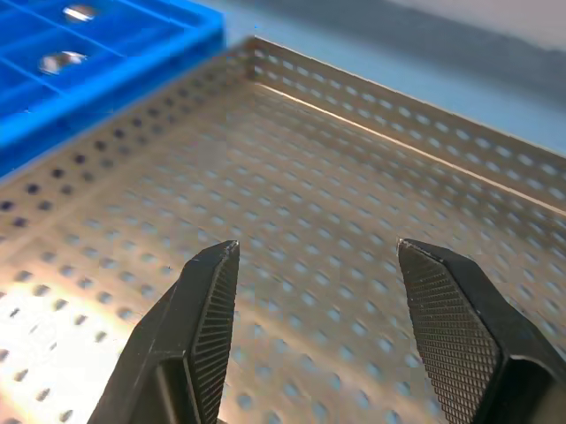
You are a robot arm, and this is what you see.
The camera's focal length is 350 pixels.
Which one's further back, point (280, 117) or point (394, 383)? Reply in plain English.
Point (280, 117) is further.

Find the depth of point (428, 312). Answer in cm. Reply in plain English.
About 8.3 cm.

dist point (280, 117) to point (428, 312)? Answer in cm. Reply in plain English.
I get 26.2 cm.

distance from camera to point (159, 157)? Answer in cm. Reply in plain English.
I'd estimate 27.3 cm.

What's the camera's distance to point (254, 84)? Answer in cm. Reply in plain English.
That's 34.5 cm.

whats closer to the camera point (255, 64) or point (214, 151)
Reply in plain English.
Looks like point (214, 151).

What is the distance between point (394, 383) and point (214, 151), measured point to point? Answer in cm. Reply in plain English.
20.6 cm or so.

